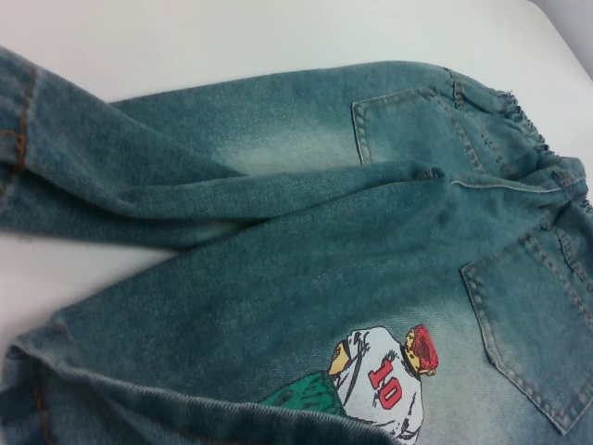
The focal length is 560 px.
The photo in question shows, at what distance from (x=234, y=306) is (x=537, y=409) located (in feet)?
0.715

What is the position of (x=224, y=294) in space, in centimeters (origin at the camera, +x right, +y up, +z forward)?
(-2.9, -3.0, 24.7)

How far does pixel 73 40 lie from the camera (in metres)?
0.272

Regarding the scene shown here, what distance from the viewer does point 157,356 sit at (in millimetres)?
218

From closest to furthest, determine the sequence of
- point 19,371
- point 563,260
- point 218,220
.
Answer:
point 19,371 < point 218,220 < point 563,260

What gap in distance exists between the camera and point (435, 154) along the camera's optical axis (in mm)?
419

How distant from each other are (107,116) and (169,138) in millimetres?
32

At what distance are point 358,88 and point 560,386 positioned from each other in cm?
24.2

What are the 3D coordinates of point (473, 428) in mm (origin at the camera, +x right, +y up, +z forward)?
(99, -110, 308)

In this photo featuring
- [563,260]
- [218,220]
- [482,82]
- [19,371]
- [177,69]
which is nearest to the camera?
[19,371]

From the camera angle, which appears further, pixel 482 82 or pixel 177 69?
pixel 482 82

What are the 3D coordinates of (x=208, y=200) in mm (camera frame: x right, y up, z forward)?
(-34, 10, 236)

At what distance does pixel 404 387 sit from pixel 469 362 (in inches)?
2.48

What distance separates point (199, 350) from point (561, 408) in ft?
0.850

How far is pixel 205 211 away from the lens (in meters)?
0.235

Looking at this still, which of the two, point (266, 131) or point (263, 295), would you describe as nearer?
point (263, 295)

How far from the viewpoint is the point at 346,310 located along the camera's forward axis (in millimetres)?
287

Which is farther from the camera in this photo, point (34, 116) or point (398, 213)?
point (398, 213)

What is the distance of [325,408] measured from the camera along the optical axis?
25.5 cm

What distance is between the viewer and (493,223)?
1.281 ft

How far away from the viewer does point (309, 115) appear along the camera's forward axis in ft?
1.163

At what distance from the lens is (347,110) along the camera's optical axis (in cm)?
38.2

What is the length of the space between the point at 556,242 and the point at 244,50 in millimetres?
300
